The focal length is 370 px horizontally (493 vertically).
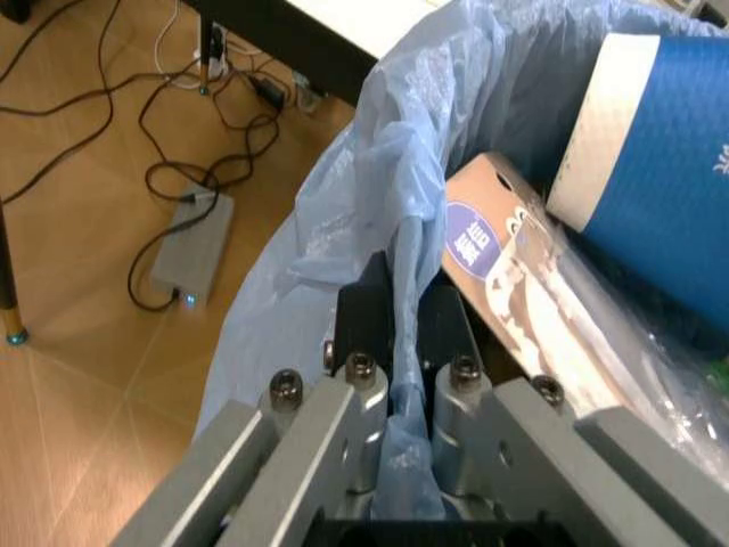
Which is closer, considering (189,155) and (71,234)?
(71,234)

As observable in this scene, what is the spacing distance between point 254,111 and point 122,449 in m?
0.88

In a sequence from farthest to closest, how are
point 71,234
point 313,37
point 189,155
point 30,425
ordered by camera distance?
point 189,155 > point 71,234 > point 30,425 > point 313,37

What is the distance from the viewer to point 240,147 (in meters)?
1.19

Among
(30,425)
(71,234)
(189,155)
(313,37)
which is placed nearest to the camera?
(313,37)

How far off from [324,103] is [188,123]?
19.82 inches

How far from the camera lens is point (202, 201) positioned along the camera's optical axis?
3.317 feet

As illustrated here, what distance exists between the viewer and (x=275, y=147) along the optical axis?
1.25 metres

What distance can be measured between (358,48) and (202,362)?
789mm

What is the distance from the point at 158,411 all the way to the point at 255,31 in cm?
74.6

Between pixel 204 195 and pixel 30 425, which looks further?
pixel 204 195

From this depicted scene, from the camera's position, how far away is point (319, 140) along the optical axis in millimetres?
1334

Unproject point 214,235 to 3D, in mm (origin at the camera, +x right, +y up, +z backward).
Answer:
(-392, 80, -983)

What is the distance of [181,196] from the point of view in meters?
0.99

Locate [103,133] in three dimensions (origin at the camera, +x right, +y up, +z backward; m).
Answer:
(-0.729, 0.299, -1.035)

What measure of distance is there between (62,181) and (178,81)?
0.44 metres

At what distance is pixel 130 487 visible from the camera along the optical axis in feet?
2.42

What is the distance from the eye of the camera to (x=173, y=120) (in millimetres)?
1143

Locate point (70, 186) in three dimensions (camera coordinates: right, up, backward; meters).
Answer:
(-0.747, 0.171, -0.940)

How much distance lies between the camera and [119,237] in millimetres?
931

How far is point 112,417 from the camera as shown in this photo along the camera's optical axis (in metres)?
0.77

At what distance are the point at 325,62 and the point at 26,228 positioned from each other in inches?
38.11
